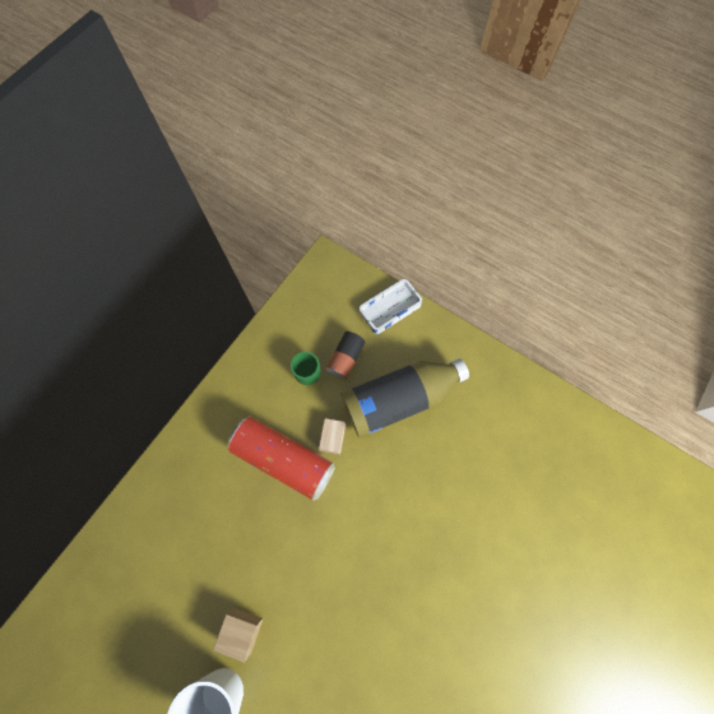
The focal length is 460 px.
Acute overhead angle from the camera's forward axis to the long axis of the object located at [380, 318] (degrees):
55
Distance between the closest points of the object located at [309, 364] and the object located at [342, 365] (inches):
0.3
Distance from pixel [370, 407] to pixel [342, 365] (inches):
3.2
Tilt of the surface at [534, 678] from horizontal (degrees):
0
